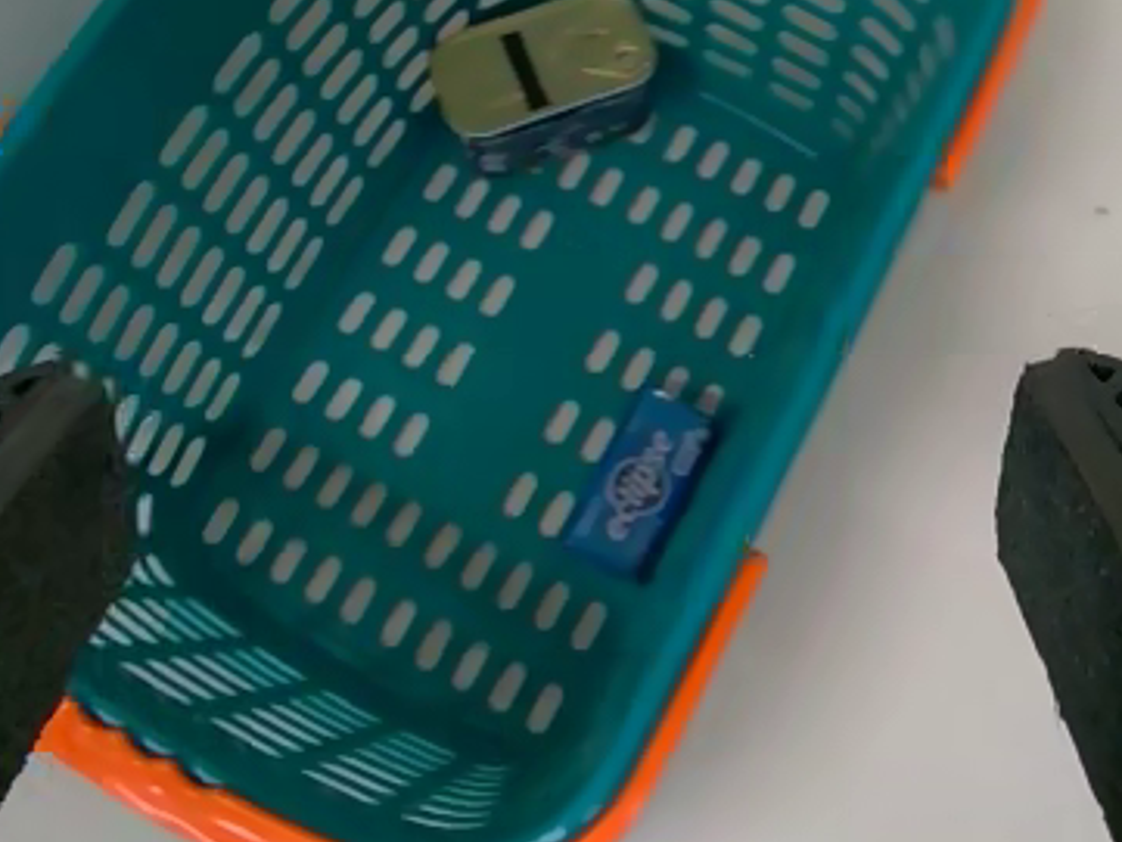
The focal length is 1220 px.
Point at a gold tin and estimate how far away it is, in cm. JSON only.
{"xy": [545, 63], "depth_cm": 55.6}
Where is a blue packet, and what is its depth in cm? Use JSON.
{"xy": [638, 483], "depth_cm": 51.4}
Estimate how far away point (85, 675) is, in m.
0.347
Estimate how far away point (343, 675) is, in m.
0.496
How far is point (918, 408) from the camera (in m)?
0.408
